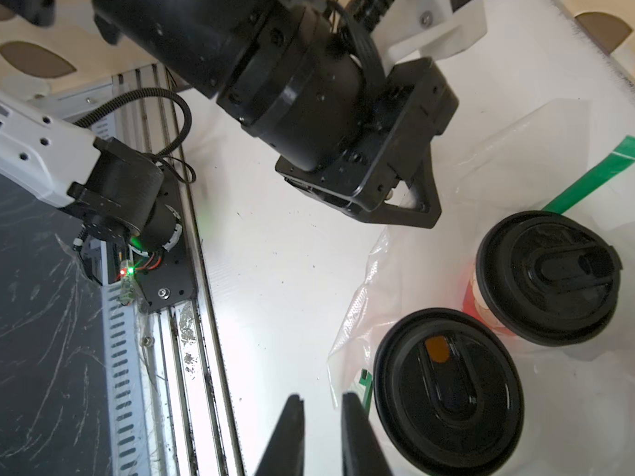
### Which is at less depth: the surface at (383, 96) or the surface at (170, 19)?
The surface at (170, 19)

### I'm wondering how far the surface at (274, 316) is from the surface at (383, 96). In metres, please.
0.294 metres

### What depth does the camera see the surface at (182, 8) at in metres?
0.108 metres

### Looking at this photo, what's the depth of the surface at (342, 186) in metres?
0.144 metres

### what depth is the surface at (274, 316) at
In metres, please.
0.383 metres

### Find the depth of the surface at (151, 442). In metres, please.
0.339 metres

